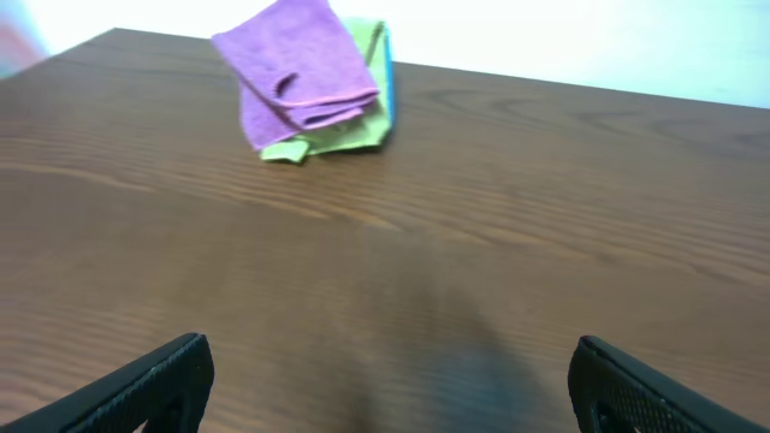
Homework: in the wrist camera image, how far above or below the gripper axis is the purple cloth @ (290, 52)?
(1) down 0.051 metres
(2) up 0.051 metres
Answer: (2) up 0.051 metres
How far to the side of the end effector does the purple cloth @ (290, 52) lie?
(1) right 0.090 metres
(2) left 0.090 metres
Answer: (2) left 0.090 metres
Would a 0.8 metres advance of the TCP along its approach vector fall short of the purple cloth @ (290, 52)?
(1) Yes
(2) No
Answer: (2) No
